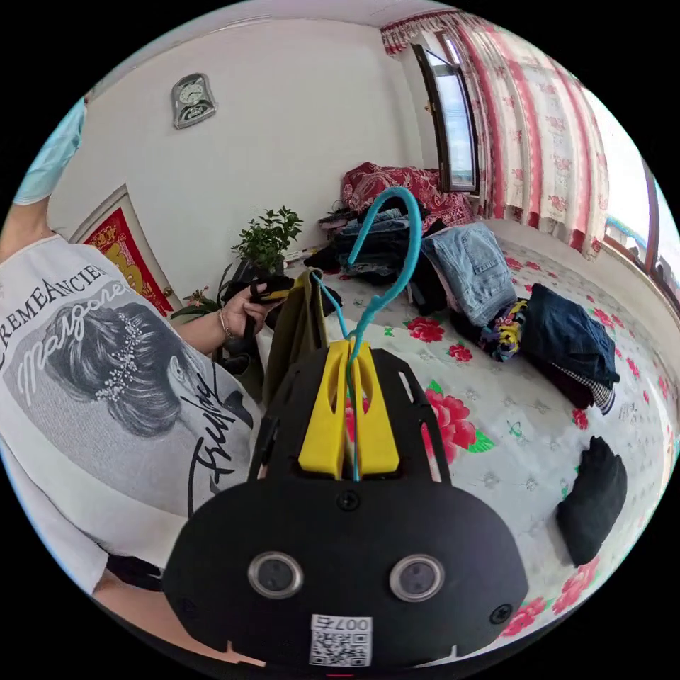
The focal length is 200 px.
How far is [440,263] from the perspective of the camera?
541mm

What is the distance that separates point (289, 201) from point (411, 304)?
1.15 metres

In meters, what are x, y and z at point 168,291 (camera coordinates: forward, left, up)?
(1.122, 1.282, 0.408)

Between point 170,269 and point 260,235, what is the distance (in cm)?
75.4

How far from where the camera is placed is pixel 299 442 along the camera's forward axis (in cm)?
6.5

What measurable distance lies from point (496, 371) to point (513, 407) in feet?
0.42

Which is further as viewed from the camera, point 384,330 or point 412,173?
point 412,173

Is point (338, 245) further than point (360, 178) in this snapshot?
No

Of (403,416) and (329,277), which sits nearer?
(403,416)

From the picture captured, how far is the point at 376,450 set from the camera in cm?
6.2

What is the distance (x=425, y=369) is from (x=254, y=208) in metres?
1.42

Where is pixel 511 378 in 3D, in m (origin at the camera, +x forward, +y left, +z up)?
(0.456, -0.509, -0.096)

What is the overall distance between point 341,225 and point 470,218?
110.3 cm

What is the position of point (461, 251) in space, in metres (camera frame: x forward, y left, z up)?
(0.502, -0.370, 0.289)

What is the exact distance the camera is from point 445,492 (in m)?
0.04

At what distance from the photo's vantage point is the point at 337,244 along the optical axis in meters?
0.86

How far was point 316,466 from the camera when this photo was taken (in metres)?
0.06

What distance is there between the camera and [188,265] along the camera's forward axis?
1075mm

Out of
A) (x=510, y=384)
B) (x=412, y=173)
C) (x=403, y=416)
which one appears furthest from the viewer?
(x=412, y=173)

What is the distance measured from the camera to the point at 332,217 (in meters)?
1.26

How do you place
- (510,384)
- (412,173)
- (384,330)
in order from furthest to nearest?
(412,173), (384,330), (510,384)

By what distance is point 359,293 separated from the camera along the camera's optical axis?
92.8 centimetres

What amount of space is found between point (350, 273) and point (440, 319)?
20.98 inches
